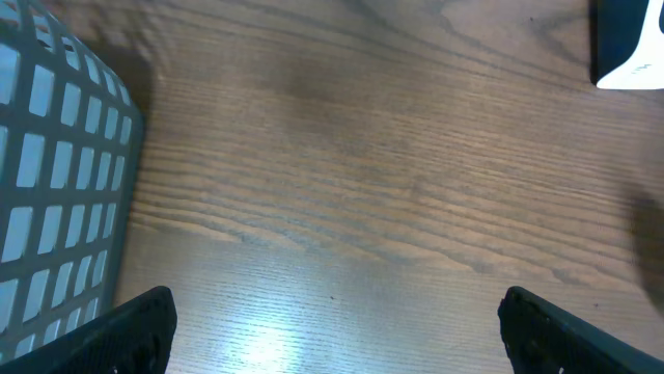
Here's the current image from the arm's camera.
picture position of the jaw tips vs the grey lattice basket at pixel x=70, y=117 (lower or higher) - lower
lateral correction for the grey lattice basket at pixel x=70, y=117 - left
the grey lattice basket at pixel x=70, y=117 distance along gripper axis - 0.115m
